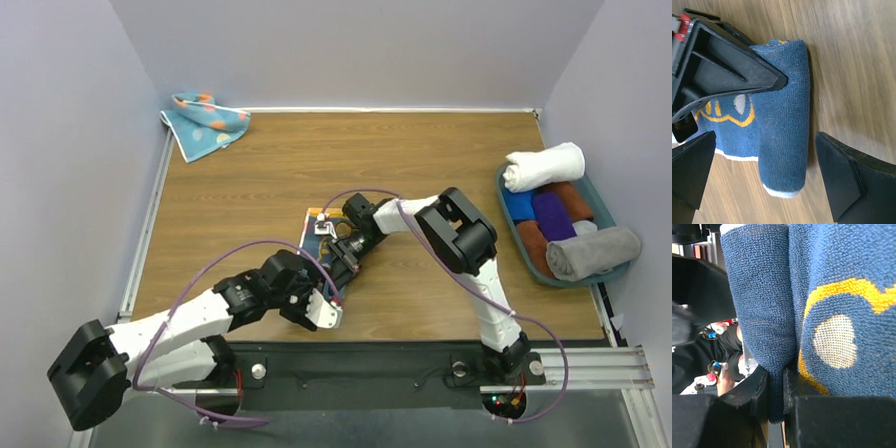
the navy towel located at [784, 117] offset from gripper (L/R) (cm; count right as positive) = 1.7
the navy towel located at [784, 117] forward offset from the gripper tips along the approach axis (cm) = 1.5
